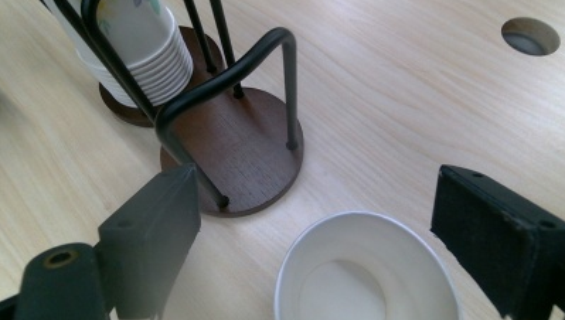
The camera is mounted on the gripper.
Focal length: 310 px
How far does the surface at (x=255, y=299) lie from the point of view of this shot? Roughly 19.3 cm from the viewpoint.
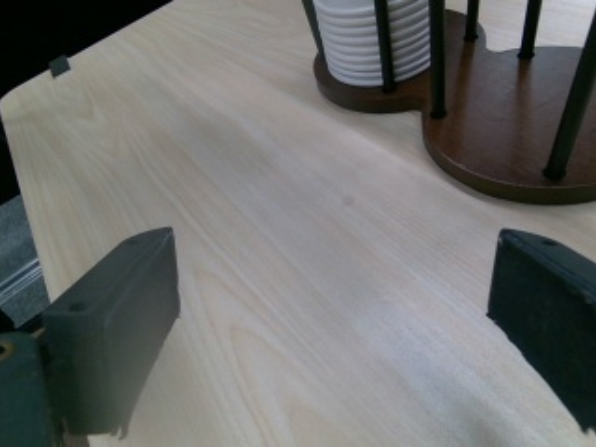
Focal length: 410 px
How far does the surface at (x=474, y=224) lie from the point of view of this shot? Roughly 17.3 cm from the viewpoint.
